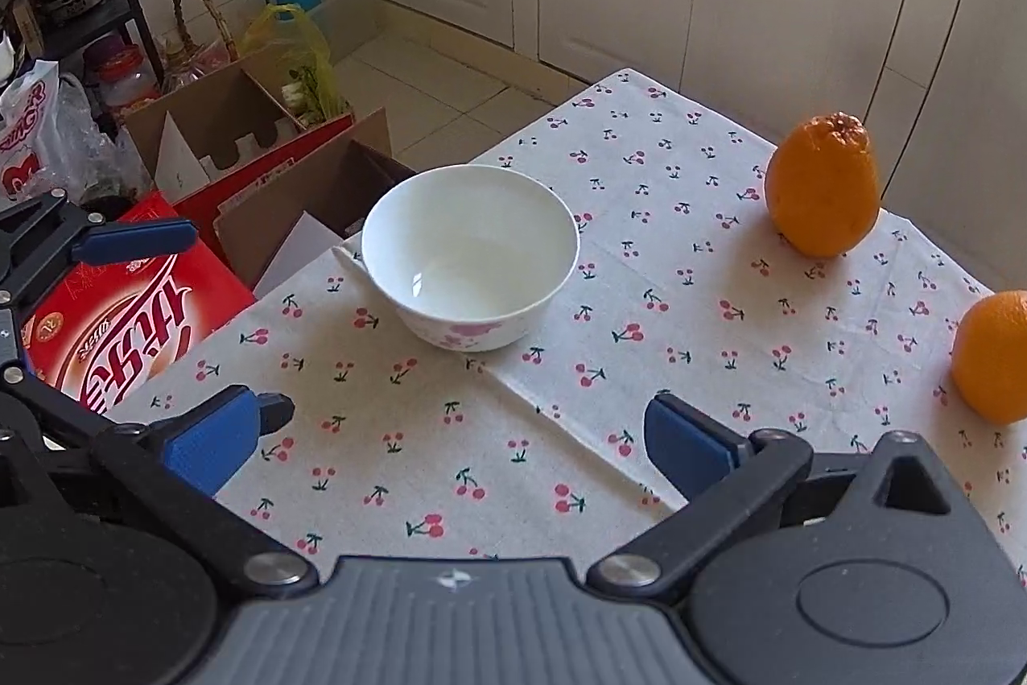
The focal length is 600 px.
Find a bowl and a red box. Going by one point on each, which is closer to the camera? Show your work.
Bowl: pixel (472, 251), depth ~ 35.6 cm
Red box: pixel (109, 328), depth ~ 52.1 cm
Depths: 35.6 < 52.1
Closer to the camera: bowl
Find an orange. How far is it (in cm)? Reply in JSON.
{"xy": [820, 179], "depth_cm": 30.4}
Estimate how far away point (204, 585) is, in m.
0.052
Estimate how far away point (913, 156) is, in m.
0.768
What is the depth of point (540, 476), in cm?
27.2
